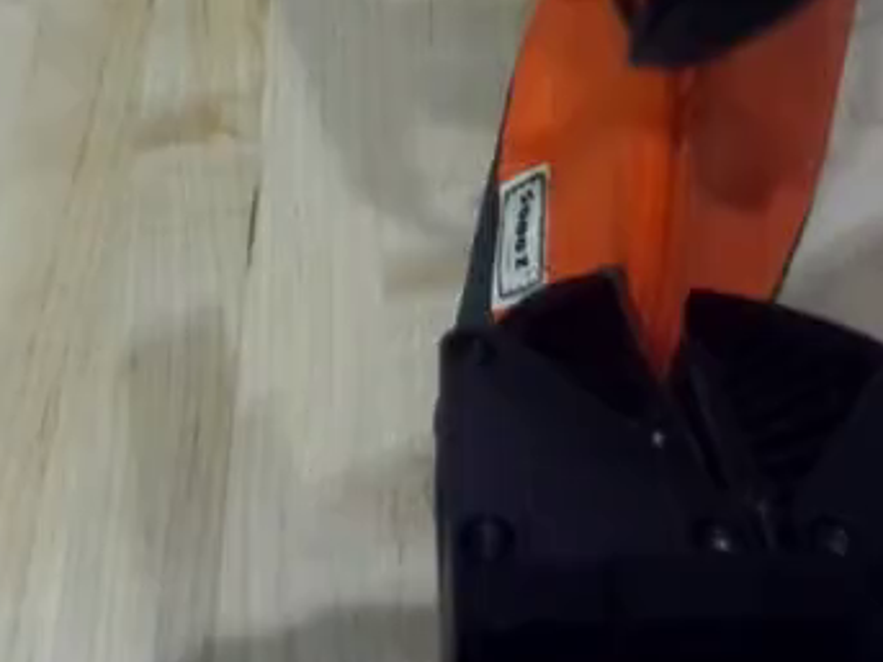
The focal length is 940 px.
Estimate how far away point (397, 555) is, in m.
0.259
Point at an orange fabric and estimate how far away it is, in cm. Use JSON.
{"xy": [680, 150], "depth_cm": 19.5}
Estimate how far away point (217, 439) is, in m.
0.280
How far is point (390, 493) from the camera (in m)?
0.267
